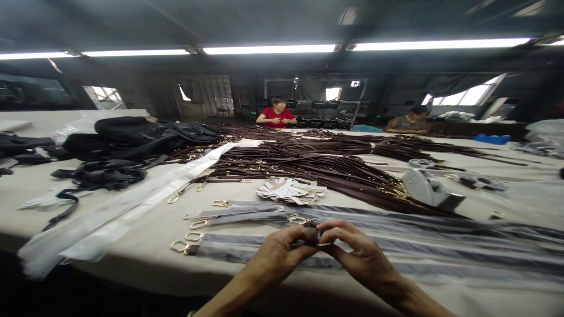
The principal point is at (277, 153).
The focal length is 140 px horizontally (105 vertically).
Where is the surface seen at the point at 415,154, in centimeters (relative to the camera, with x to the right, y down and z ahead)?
(92.3, 1.2, 90.5)

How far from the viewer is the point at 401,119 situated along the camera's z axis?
6.235 feet

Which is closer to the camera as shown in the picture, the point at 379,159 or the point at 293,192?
the point at 293,192

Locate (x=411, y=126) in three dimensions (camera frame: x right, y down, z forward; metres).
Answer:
(1.868, -0.497, 1.894)

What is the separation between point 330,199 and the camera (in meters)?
0.49

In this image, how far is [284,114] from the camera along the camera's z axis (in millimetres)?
2059

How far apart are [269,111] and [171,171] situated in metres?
1.67

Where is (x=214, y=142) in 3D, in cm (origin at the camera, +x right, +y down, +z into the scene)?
(-48.3, -10.9, 102.7)

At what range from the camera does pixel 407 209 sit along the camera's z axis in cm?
44.0

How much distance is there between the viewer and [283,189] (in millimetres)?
528

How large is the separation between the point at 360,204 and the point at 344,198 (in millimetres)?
54

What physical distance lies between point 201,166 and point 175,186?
160 mm

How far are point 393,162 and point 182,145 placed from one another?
1406mm

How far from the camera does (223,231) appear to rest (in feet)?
1.22

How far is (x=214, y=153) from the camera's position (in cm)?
82.0

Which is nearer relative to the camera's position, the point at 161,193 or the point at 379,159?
the point at 161,193

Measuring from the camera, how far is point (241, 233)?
0.36 m

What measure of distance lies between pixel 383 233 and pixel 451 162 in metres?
1.00

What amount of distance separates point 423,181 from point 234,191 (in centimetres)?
73.3

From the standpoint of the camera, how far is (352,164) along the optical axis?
2.291 feet
